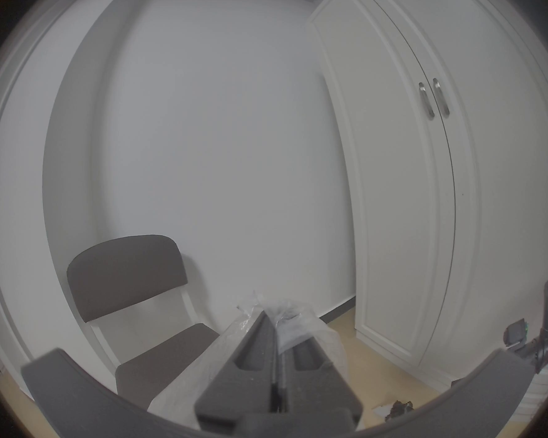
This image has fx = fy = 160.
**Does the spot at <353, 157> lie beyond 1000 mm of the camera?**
No.

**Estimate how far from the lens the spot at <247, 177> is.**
From the lens, the spot at <247, 177> is about 681 mm away.

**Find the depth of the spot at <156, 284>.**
The spot at <156, 284> lies at roughly 425 mm from the camera.

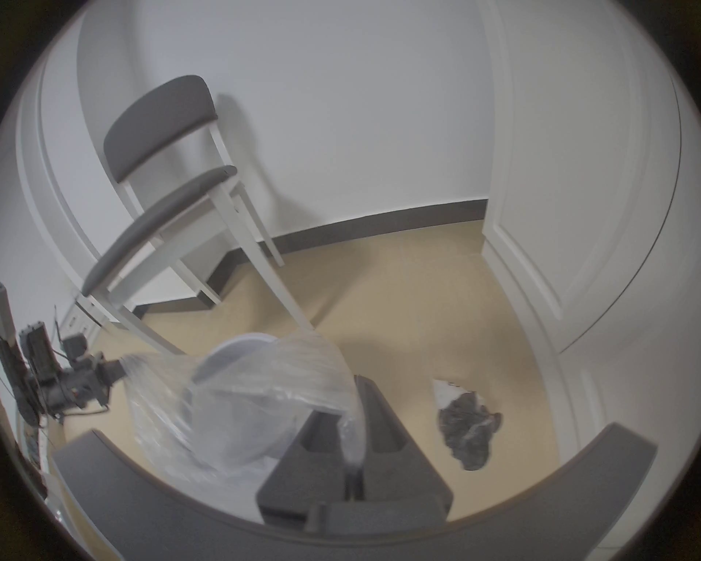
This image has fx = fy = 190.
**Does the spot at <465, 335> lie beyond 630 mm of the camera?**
No.

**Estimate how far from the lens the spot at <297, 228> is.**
From the lens, the spot at <297, 228> is about 746 mm away.

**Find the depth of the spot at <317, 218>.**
The spot at <317, 218> lies at roughly 716 mm from the camera.

